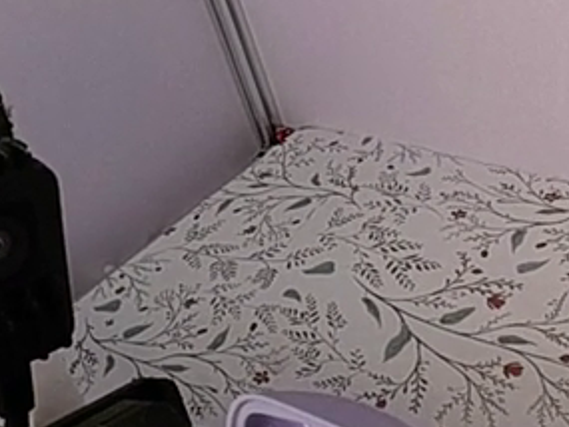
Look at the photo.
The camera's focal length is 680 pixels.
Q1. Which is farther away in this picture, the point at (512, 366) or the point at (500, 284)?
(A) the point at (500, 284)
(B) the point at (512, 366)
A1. A

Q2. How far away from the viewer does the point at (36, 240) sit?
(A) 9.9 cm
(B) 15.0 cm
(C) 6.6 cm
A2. B

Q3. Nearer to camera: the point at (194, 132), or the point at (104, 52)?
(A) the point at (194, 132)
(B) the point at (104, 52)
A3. B

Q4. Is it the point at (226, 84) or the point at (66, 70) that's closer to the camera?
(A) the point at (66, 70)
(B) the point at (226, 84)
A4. A

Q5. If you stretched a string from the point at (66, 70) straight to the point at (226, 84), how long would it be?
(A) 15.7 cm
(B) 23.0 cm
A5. B

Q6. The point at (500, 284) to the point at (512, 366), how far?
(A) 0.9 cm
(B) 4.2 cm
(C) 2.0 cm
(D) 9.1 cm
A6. D

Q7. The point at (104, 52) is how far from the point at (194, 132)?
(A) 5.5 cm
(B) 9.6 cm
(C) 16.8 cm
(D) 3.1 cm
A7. C

